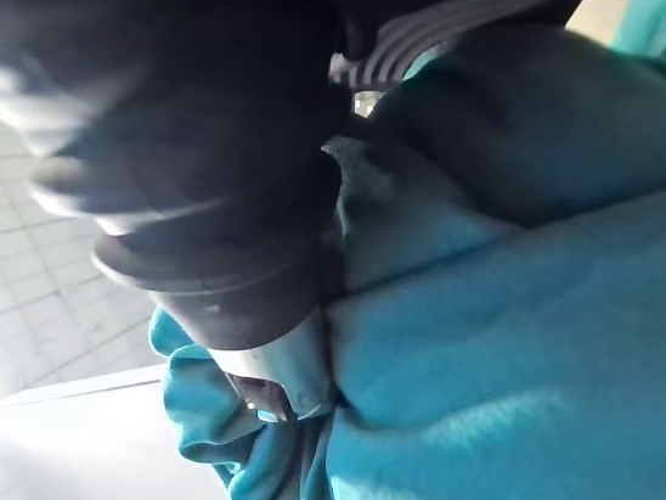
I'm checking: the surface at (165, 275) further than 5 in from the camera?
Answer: no
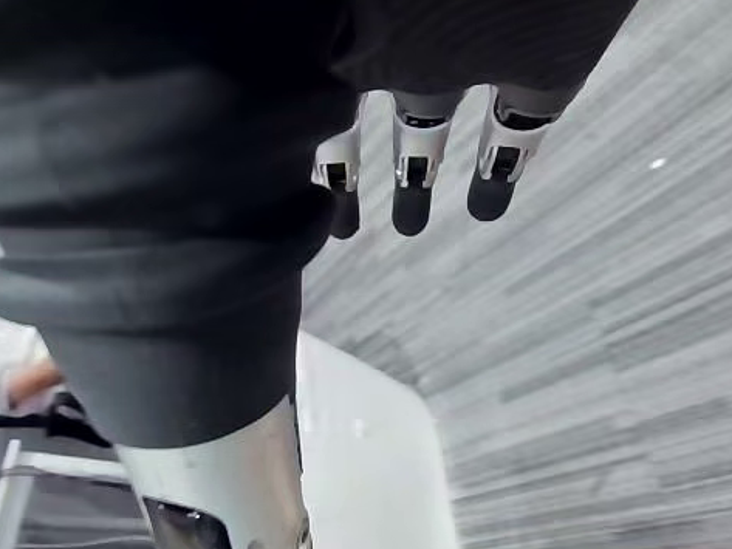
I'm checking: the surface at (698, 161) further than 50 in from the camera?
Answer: no
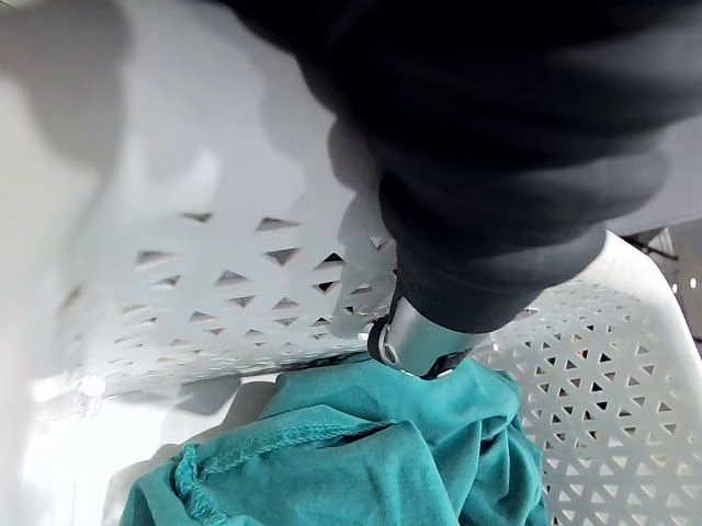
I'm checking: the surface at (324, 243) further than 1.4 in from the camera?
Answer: yes
